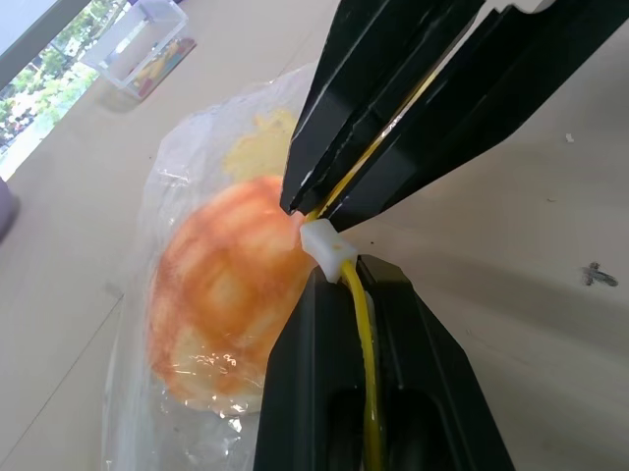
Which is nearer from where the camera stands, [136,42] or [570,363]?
[570,363]

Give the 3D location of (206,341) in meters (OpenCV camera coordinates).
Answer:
(-0.033, 0.031, 0.118)

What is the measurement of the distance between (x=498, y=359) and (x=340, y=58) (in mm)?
84

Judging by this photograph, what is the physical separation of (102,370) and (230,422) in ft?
0.309

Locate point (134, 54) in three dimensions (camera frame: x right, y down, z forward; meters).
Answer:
(-0.181, -0.189, 0.386)

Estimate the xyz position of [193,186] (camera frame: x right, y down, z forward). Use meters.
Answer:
(-0.065, -0.029, 0.209)

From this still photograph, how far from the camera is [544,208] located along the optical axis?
115mm

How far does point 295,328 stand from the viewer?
0.227 feet

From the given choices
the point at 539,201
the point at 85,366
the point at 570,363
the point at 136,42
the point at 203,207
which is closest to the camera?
the point at 570,363

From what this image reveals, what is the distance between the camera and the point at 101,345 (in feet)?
0.618

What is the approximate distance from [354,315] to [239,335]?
0.054 m

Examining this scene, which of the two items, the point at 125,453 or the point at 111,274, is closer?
the point at 125,453

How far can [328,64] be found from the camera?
0.231 ft

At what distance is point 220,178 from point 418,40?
0.150 metres

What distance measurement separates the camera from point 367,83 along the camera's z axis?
0.221 feet

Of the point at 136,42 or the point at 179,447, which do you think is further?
the point at 136,42

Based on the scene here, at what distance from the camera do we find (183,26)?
35.2 cm

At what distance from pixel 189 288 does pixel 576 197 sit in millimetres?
120

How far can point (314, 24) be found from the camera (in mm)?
242

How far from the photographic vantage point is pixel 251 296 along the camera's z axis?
0.368 feet

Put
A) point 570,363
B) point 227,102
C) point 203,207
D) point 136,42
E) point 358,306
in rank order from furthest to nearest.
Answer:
point 136,42 > point 227,102 > point 203,207 > point 570,363 > point 358,306

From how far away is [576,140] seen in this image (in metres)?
0.120
